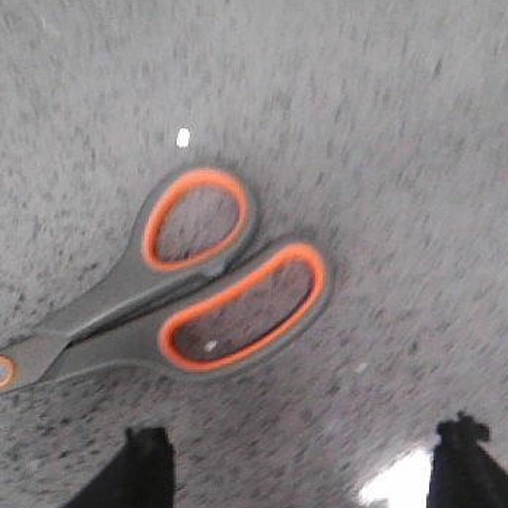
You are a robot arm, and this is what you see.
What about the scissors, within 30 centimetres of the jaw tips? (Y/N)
Y
